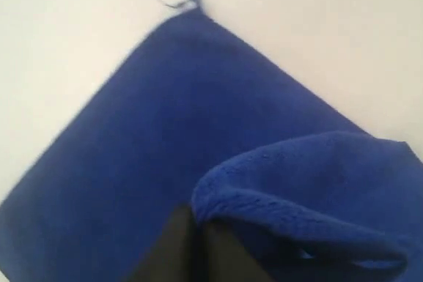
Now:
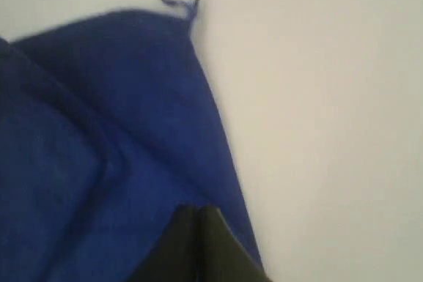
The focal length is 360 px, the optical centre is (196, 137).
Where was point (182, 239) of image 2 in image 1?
on the gripper
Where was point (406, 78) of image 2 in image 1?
out of view
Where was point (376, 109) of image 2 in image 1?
out of view
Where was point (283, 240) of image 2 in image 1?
out of view
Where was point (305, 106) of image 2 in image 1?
out of view
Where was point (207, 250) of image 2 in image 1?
on the gripper
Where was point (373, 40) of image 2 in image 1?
out of view
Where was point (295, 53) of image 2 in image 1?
out of view
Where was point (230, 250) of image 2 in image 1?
on the gripper
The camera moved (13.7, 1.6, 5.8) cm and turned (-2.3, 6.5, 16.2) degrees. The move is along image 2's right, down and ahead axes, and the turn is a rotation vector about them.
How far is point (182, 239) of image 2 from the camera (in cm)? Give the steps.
Same point in image 1: it moves with the camera, so can't triangulate
Depth by eye ≈ 9.2 cm
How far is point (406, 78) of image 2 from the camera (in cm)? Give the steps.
Same point in image 1: out of view, so can't triangulate
Depth by eye ≈ 22.0 cm
